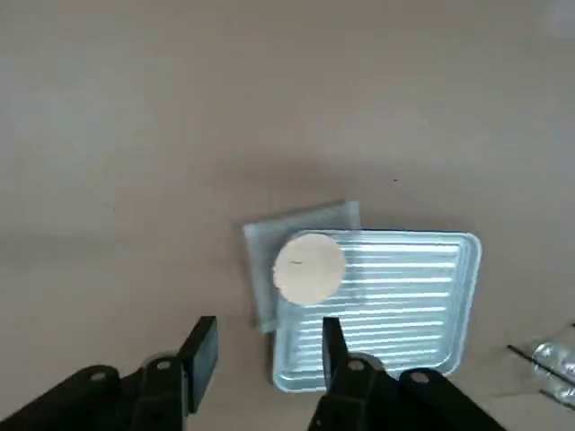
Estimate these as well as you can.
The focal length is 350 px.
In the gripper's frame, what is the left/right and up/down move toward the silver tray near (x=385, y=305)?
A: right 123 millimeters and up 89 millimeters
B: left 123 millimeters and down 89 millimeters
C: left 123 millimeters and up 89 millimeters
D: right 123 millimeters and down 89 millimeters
D: right 123 millimeters and down 89 millimeters

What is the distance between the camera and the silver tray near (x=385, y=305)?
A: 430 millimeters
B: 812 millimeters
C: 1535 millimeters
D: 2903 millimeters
A: 430 millimeters

